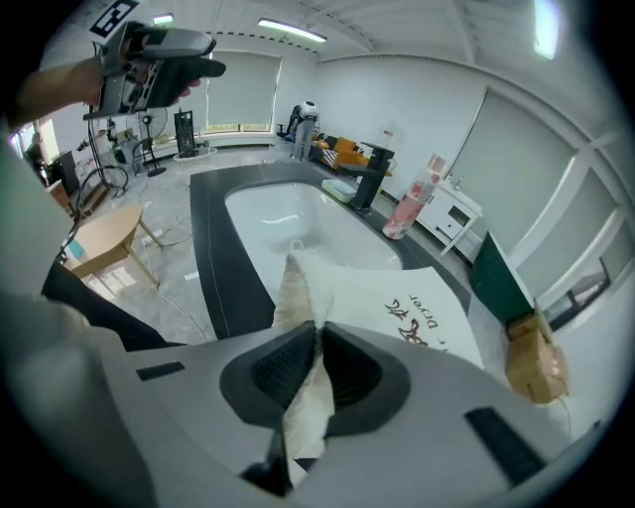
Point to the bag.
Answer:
(407, 303)

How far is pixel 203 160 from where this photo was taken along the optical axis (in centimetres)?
225.4

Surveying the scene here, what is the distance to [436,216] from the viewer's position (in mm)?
1736

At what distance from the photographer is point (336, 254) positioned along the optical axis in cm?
45.0

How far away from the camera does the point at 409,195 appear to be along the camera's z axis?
28.5 centimetres

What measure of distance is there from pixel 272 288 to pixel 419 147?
3.016 metres

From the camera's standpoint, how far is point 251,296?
190 mm

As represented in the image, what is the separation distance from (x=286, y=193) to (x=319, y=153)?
123.12 inches

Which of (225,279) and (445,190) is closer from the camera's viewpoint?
(225,279)

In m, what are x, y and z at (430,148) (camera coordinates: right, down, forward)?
(1.784, -1.660, 1.799)

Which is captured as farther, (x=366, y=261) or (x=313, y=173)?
(x=313, y=173)

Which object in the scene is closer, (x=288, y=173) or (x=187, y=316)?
(x=288, y=173)

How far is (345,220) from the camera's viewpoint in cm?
42.1

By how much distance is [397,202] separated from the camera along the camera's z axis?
2575mm

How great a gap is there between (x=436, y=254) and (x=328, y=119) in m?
3.901

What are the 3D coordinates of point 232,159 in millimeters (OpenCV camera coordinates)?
(-1841, -1967, 2644)

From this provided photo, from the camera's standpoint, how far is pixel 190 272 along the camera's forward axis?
923 mm

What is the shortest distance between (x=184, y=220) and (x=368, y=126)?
11.466ft
